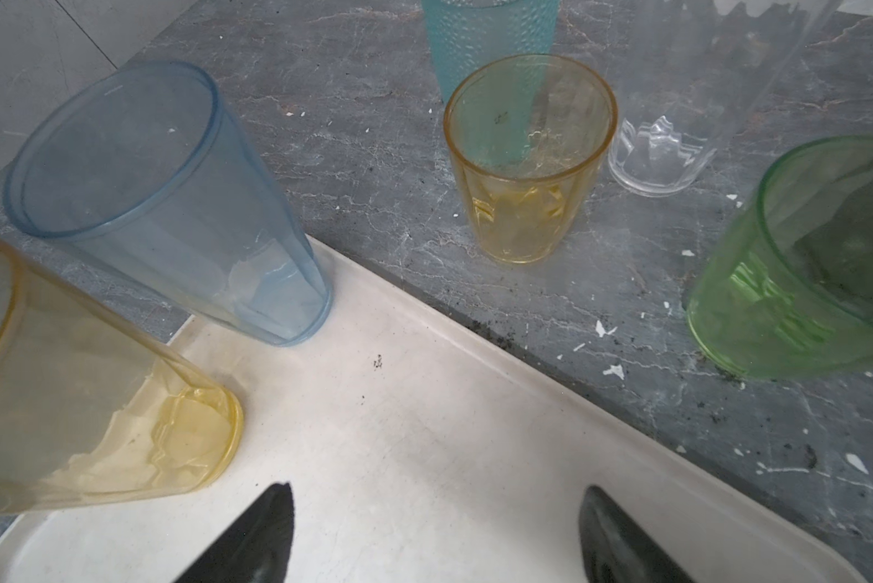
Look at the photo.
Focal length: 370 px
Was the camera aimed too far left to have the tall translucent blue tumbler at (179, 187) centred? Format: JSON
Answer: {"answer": "no"}
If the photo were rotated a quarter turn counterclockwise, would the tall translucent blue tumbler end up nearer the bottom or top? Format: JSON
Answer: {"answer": "bottom"}
